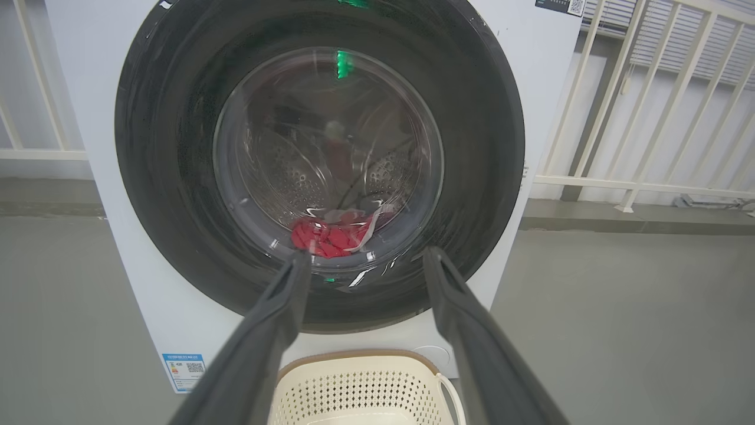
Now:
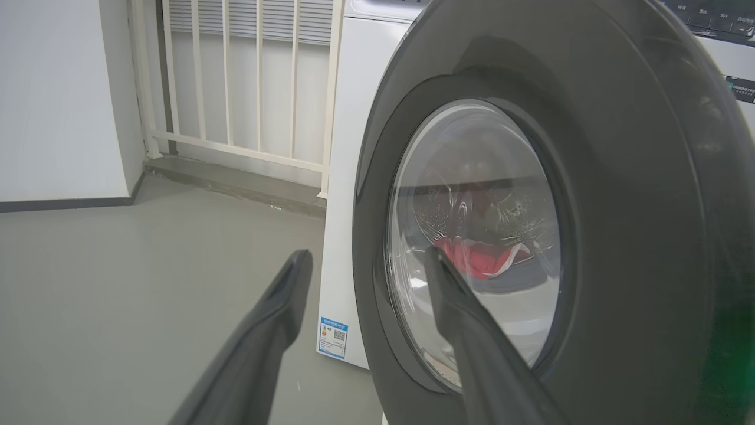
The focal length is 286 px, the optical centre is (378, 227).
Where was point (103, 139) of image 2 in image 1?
out of view
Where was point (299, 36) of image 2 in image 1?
out of view
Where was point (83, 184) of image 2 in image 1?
out of view
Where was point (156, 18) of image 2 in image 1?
out of view
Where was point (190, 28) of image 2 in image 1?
out of view
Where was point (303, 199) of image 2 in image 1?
hidden
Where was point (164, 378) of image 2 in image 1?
out of view
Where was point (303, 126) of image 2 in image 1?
hidden
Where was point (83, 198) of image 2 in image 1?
out of view
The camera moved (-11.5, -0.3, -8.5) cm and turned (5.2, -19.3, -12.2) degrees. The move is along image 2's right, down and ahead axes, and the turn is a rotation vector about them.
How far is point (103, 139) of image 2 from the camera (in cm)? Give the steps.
Same point in image 1: out of view, so can't triangulate
Depth by eye ≈ 128.0 cm
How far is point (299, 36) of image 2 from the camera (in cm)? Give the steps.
Same point in image 1: out of view, so can't triangulate
Depth by eye ≈ 132.8 cm
